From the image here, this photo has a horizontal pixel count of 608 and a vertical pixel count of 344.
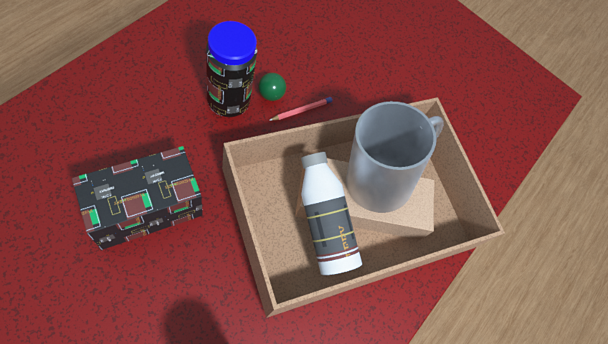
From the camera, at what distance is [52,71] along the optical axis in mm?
1537

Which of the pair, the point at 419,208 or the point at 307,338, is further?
the point at 419,208

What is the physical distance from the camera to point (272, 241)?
580 mm

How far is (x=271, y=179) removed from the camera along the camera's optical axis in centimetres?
61.4

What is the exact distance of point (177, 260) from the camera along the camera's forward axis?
552 millimetres

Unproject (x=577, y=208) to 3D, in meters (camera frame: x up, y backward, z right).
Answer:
(-0.138, -1.705, 1.019)

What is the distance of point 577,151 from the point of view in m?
1.815

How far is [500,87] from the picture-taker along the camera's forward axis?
2.487 ft

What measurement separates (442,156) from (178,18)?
44.2 cm

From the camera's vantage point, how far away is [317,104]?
0.670 metres

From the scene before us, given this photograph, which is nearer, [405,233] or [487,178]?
[405,233]

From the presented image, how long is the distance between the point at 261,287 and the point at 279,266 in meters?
0.049

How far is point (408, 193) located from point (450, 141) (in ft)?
0.425

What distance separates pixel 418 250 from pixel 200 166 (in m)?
0.311

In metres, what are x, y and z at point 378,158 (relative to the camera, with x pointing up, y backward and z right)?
(0.018, -0.597, 0.097)

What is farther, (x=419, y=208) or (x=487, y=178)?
(x=487, y=178)

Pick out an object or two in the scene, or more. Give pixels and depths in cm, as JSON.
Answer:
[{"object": "ball", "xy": [272, 87], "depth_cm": 63.3}, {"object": "mug", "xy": [393, 146], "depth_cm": 57.7}, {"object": "pencil", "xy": [302, 109], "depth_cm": 66.1}, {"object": "box", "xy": [138, 197], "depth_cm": 50.1}]

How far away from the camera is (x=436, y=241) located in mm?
622
